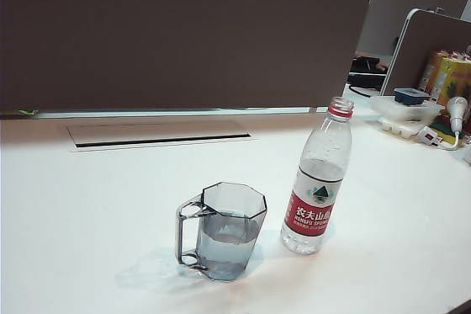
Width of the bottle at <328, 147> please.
Approx. 2.4 inches.

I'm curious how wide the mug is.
Approx. 4.0 inches.

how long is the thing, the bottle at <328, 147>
Approx. 9.1 inches.

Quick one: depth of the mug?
Approx. 19.0 inches.

